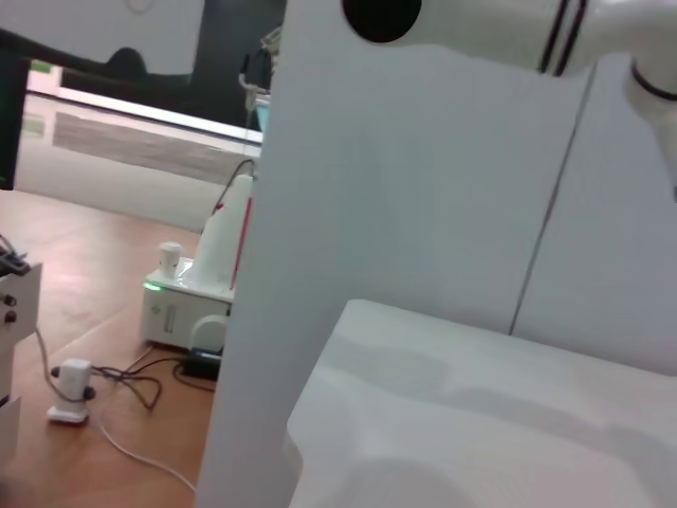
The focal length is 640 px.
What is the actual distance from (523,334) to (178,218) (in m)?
3.603

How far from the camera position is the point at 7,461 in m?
1.485

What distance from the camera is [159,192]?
4706 mm

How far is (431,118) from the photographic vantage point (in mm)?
822

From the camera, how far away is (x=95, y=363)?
2.194 meters

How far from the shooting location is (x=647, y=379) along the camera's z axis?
31.46 inches

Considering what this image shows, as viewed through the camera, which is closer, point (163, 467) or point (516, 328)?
point (516, 328)

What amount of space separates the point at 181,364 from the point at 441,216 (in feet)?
5.515

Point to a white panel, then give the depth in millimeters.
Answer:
(423, 211), 851 millimeters

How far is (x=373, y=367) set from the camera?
0.650 meters

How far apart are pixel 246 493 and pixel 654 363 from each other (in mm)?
629

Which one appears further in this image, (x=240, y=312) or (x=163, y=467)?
(x=163, y=467)

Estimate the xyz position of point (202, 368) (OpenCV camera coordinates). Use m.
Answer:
(-0.508, 0.397, 2.276)

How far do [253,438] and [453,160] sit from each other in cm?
51.7

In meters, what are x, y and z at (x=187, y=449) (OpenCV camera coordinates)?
(-0.451, 0.549, 1.839)

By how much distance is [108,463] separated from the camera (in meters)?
1.695

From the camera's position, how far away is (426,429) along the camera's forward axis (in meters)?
0.548

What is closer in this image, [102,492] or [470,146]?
[470,146]
